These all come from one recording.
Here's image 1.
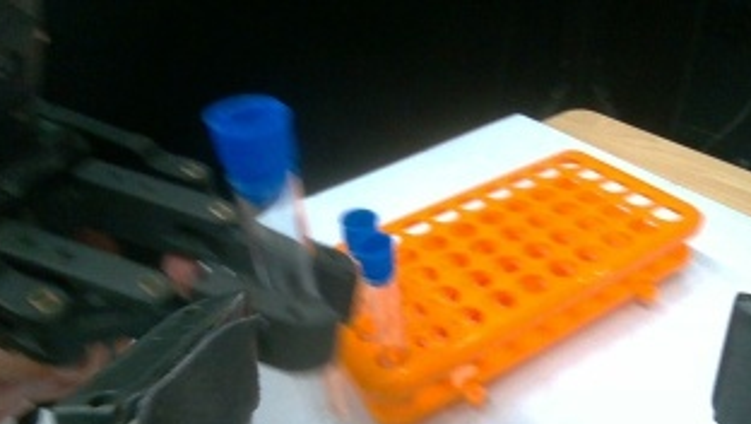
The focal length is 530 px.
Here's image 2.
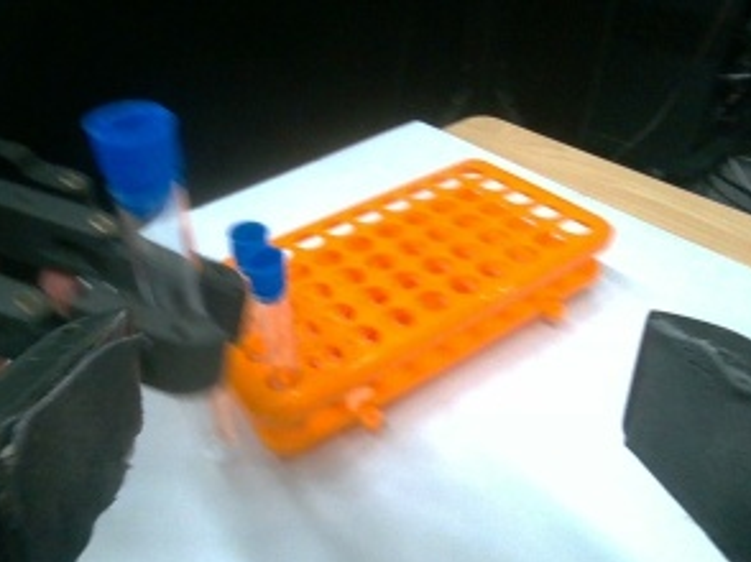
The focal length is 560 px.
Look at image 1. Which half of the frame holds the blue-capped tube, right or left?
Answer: left
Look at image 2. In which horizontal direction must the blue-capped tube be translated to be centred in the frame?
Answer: right
